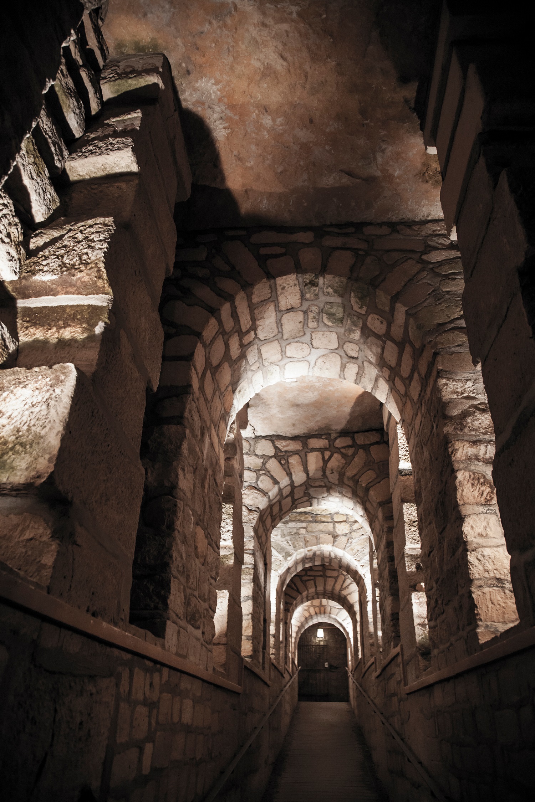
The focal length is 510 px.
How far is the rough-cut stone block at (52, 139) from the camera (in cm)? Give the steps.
Endpoints: (45, 103), (54, 175)
Physical span ≈ 29.0 cm
Span in the image = √((54 - 45)² + (175 - 103)²) = 73 px
Distance from the camera = focal length × physical span / span in the image = 510 × 29.0 / 73 = 202.6 cm
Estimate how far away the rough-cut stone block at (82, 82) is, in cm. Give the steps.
Endpoints: (70, 41), (98, 111)
Physical span ≈ 33.6 cm
Span in the image = √((98 - 70)² + (111 - 41)²) = 75 px
Distance from the camera = focal length × physical span / span in the image = 510 × 33.6 / 75 = 228.5 cm
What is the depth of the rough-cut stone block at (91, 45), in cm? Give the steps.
Endpoints: (83, 14), (102, 68)
Physical span ≈ 26.3 cm
Span in the image = √((102 - 83)² + (68 - 14)²) = 57 px
Distance from the camera = focal length × physical span / span in the image = 510 × 26.3 / 57 = 235.3 cm
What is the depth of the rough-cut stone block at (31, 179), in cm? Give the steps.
Endpoints: (29, 135), (36, 223)
Physical span ≈ 32.5 cm
Span in the image = √((36 - 29)² + (223 - 135)²) = 88 px
Distance from the camera = focal length × physical span / span in the image = 510 × 32.5 / 88 = 188.4 cm
